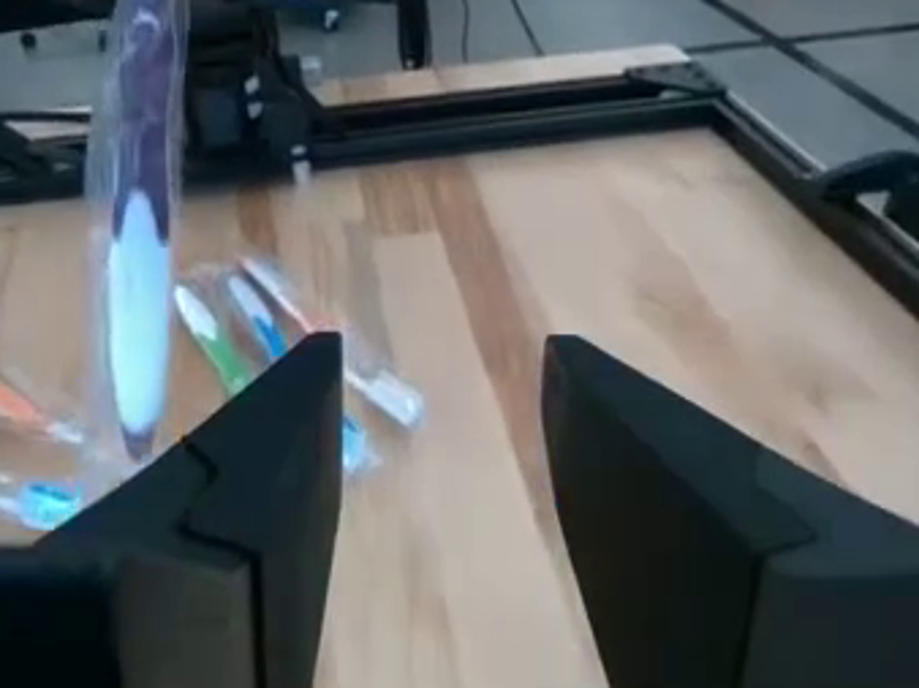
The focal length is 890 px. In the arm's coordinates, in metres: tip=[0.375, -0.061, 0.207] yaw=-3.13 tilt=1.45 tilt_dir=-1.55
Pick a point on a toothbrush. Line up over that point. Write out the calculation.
Toothbrush: pixel (368, 376)
Where the gripper would land: below the image
Error right in the image ≈ -0.022 m
Error up in the image ≈ 0.266 m
Image right, in the arm's axes = (cos(yaw), sin(yaw)) = (cos(-3.13), sin(-3.13)) = (-1.000, -0.012)
Image up, in the arm's axes = (-sin(yaw), cos(yaw)) = (0.012, -1.000)
Move = error right × image right + error up × image up = -0.022 × (-1.000, -0.012) + 0.266 × (0.012, -1.000) = (0.025, -0.266) m
Target = tip + move = (0.375, -0.061) + (0.025, -0.266) = (0.400, -0.327) m
Distance to move = √(0.025² + (-0.266)²) = 0.267 m
Lined up already (within 0.02 m)? 0.267 ≥ 0.02, so no
